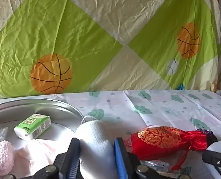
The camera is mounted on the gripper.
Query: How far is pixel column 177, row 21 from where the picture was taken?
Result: Somewhere near 47.6 centimetres.
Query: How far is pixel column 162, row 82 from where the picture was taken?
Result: Somewhere near 55.2 centimetres.
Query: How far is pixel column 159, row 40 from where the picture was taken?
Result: Somewhere near 49.4 centimetres.
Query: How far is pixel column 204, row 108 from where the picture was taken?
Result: Somewhere near 39.9 centimetres.
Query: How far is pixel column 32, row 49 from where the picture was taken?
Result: Somewhere near 38.8 centimetres.
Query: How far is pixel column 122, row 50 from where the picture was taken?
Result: Somewhere near 47.0 centimetres.
